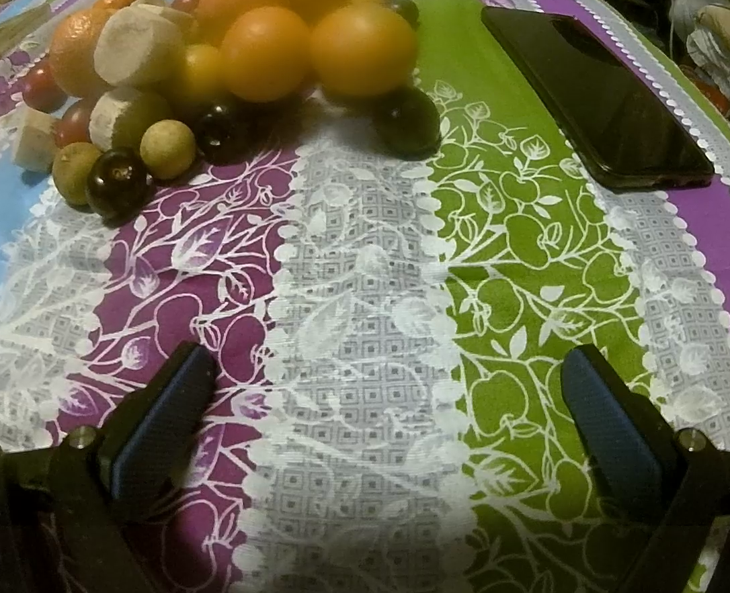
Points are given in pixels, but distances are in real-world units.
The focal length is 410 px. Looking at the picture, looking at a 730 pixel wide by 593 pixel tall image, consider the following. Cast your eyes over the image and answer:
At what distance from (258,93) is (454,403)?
0.396ft

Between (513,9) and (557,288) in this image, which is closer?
(557,288)

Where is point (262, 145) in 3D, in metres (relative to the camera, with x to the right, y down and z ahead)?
(-0.042, -0.059, 0.153)

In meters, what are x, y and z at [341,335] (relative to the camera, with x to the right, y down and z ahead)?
(-0.006, 0.010, 0.108)

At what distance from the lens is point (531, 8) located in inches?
8.83

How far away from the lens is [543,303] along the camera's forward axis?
11.0 cm

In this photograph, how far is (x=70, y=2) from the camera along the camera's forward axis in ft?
1.006

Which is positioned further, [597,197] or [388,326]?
[597,197]

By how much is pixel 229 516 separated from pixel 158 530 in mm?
19

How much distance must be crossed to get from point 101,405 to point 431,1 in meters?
0.284

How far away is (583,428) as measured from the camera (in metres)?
0.089

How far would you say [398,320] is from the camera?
0.109 meters

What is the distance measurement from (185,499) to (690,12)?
56.00 inches

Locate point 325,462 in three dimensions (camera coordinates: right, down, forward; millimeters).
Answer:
(-9, 39, 90)

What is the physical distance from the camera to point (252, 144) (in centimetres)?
15.0

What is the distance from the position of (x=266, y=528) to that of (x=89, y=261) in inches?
4.06

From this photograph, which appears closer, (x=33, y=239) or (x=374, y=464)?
(x=374, y=464)

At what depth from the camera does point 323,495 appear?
0.086 meters

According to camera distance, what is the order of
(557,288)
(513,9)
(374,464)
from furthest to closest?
(513,9) → (557,288) → (374,464)

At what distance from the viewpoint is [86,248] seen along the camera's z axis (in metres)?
0.121

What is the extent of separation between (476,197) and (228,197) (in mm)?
85

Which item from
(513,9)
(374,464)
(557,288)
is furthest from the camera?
(513,9)

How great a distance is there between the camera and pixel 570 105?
0.153 m
